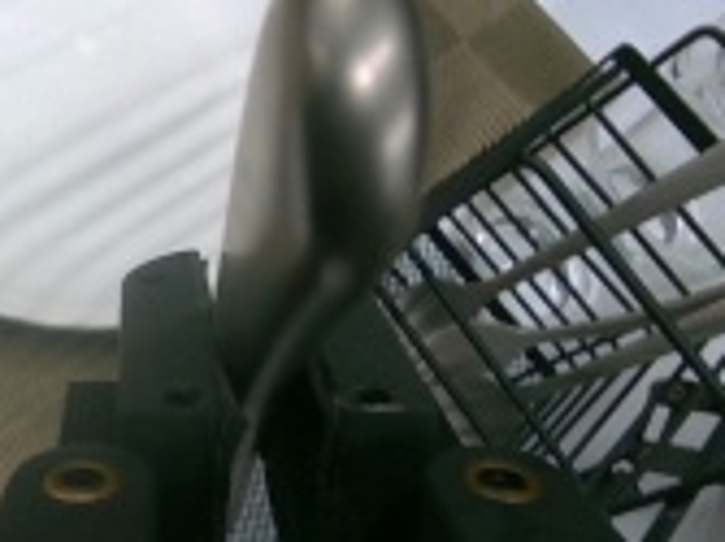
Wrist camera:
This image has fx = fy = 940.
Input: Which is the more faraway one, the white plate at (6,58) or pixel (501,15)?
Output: pixel (501,15)
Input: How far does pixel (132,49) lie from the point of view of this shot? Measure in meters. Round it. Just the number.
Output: 0.33
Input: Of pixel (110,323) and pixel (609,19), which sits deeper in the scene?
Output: pixel (609,19)
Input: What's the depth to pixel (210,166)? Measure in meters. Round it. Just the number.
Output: 0.33
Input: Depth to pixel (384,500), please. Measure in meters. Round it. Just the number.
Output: 0.08
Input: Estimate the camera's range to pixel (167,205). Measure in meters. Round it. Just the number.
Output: 0.31
